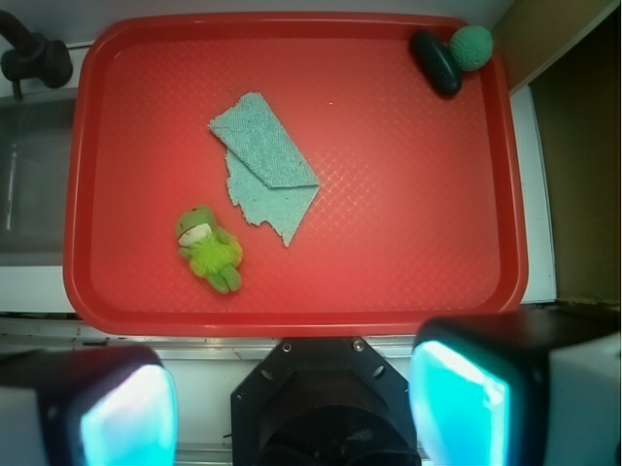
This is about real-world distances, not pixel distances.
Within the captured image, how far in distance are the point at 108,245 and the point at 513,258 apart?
36.0 cm

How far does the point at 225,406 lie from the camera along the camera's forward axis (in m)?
0.272

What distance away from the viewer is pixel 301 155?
0.283m

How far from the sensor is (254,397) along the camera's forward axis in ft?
0.835

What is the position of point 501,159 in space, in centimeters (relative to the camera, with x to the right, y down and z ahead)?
(18.9, -7.1, 28.3)

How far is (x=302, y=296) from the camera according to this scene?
0.279 m

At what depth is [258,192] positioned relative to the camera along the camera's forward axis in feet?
0.927

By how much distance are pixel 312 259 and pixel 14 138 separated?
324 mm

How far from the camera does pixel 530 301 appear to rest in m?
0.281

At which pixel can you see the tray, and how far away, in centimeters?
(418, 194), 28.6 centimeters

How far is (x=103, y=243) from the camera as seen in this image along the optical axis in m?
0.282

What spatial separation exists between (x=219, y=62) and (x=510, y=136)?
0.912ft

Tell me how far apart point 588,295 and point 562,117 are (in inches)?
6.22

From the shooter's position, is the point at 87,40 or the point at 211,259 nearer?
the point at 211,259

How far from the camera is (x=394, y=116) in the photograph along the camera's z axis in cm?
29.1

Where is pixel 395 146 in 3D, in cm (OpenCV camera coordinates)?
(9.1, -8.3, 28.9)

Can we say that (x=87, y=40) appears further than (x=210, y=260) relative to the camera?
Yes
